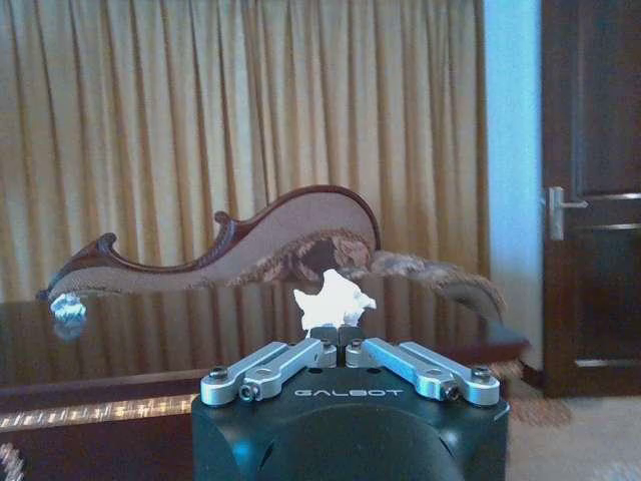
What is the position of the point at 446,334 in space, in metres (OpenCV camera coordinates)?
(0.163, 0.114, 0.490)

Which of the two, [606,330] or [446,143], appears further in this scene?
[446,143]

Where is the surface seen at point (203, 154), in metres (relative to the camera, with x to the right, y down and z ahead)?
(-0.704, -0.558, 2.461)

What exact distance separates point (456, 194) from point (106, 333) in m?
2.559

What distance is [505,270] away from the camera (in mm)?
2162

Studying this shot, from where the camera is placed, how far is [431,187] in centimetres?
261.5

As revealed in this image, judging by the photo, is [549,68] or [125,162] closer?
[549,68]

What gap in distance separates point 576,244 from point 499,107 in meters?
0.843

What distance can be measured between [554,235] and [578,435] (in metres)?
0.838

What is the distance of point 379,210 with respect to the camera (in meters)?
2.622

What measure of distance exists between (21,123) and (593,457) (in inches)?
128.71

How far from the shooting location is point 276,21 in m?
2.465

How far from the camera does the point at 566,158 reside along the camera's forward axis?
1.753 m

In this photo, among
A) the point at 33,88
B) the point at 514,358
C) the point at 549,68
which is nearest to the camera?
the point at 514,358

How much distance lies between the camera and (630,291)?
1.774 m

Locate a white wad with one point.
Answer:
(331, 299)

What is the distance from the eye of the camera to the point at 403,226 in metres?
2.663

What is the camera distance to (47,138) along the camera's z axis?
7.646ft
